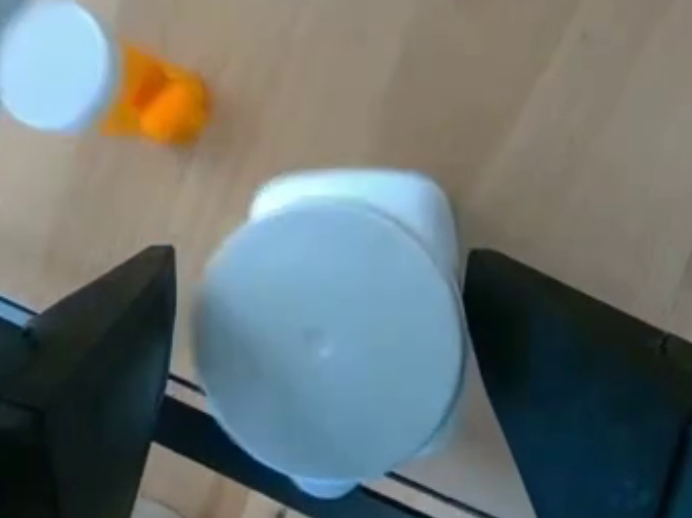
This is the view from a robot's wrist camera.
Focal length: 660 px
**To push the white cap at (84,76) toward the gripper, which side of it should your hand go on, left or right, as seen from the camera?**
left

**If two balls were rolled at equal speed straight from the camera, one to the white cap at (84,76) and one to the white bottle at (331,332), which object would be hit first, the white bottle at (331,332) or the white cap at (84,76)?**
the white bottle

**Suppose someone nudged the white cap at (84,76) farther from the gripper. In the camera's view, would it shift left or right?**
left

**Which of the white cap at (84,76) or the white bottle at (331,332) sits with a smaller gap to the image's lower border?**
the white bottle

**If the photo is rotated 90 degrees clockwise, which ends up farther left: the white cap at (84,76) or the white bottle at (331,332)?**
the white bottle

